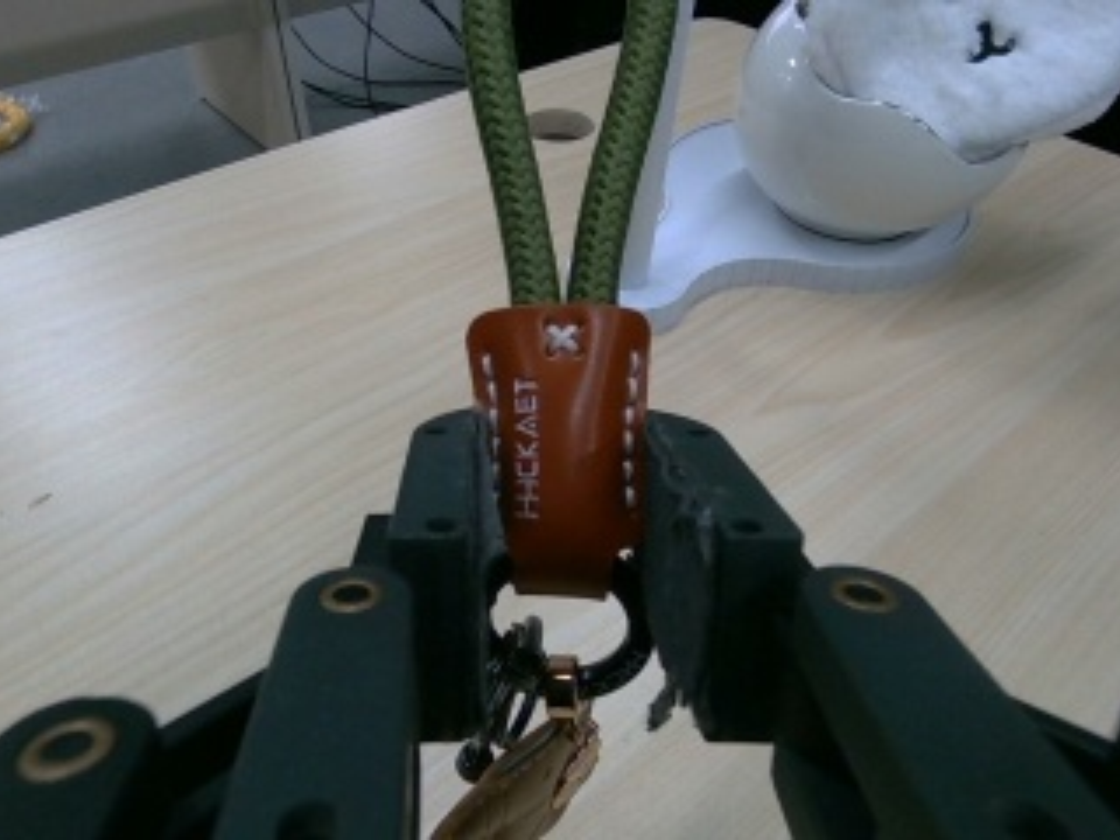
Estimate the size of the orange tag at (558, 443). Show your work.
Real span ≈ 3.6 cm
Edges: (558, 306), (558, 593)
Apparent span = 593 - 306 = 287 px
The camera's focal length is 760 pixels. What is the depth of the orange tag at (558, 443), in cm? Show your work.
Distance = focal length * real span / apparent span = 760 * 3.6 / 287 = 9.5 cm
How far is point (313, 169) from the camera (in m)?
0.46
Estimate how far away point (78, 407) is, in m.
0.32
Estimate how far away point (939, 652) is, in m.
0.06
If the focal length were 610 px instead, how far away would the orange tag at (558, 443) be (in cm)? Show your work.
Distance = focal length * real span / apparent span = 610 * 3.6 / 287 = 7.7 cm
